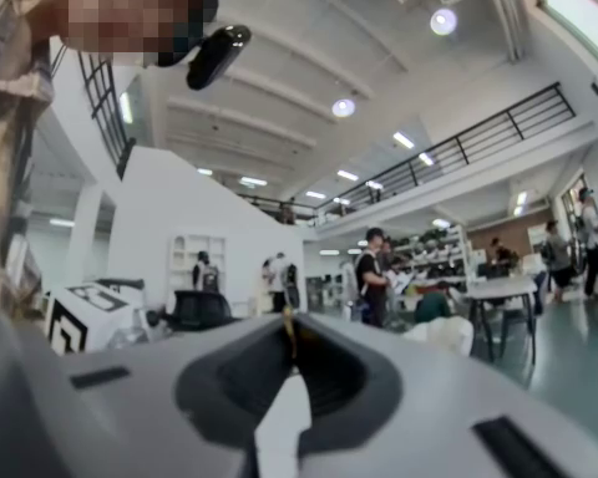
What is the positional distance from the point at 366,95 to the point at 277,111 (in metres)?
2.839

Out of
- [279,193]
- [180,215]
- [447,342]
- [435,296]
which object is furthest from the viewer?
[279,193]

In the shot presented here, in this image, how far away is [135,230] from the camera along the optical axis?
2.510m

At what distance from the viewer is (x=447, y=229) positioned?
3.289 m

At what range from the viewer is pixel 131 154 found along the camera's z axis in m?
2.678

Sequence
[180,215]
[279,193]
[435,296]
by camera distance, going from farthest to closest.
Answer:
[279,193] > [180,215] > [435,296]

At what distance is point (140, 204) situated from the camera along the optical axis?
2.628 m

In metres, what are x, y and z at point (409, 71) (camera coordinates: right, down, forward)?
(3.016, -4.432, 3.481)

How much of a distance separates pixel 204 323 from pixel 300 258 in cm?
377.5

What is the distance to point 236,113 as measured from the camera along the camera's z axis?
16.497 ft

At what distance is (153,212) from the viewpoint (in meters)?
2.742

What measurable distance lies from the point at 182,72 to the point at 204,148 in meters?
3.152

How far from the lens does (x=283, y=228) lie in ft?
14.312

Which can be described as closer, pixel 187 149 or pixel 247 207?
pixel 247 207

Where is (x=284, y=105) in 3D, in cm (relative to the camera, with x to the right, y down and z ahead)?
(-43.8, -418.2, 501.7)

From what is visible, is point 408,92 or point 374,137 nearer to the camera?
point 408,92

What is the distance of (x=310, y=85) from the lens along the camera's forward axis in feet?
14.489

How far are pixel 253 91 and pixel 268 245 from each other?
177.03 inches

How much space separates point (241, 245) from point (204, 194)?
48.60 inches

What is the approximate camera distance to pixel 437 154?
338.4cm

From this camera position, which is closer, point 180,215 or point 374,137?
point 180,215

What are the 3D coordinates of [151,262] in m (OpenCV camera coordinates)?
(-2.386, 0.412, 2.567)

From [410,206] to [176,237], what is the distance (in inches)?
187.85
